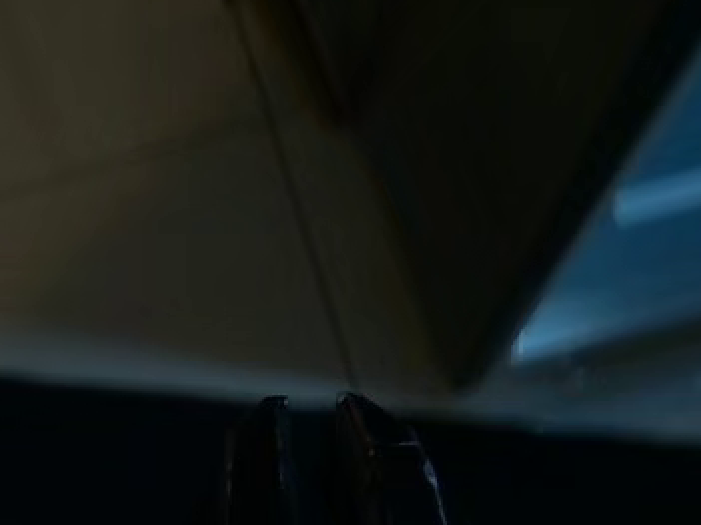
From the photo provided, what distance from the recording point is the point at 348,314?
2.447 ft

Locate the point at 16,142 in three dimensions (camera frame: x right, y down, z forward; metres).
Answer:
(-0.349, -0.126, 0.826)

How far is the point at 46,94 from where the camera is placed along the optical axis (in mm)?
848

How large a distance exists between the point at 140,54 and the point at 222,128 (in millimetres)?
131

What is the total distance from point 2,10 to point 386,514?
95.4 centimetres

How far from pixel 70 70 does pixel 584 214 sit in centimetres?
64.7

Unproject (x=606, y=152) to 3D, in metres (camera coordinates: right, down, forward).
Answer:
(0.104, -0.044, 0.350)

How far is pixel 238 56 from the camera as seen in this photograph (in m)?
0.870

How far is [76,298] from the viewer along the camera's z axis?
76.5 cm

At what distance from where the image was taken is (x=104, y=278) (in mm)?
773

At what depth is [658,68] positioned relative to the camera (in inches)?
11.82

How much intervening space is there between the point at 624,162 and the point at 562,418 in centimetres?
36.9

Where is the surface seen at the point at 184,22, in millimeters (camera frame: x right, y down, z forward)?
(-181, -260, 887)

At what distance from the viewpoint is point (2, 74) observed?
0.856 meters

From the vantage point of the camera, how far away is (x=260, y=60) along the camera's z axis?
865 mm

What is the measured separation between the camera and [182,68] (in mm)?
864

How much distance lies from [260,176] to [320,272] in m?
0.123

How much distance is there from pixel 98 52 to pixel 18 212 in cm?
20.0
